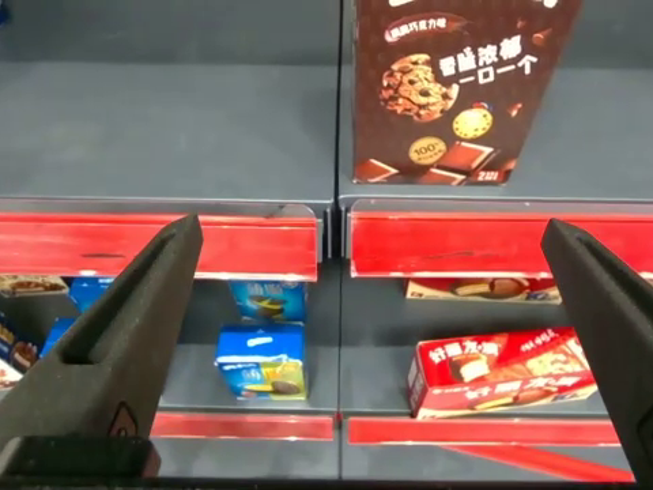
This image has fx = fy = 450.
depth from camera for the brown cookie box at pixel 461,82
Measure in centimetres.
Roughly 20.3 centimetres.

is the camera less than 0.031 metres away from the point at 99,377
No

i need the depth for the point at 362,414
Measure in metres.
I'd say 0.565 metres.

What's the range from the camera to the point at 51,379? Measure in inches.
2.9 inches from the camera.

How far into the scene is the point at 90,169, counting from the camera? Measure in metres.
It's 0.275 metres away.

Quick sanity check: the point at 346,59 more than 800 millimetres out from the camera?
No

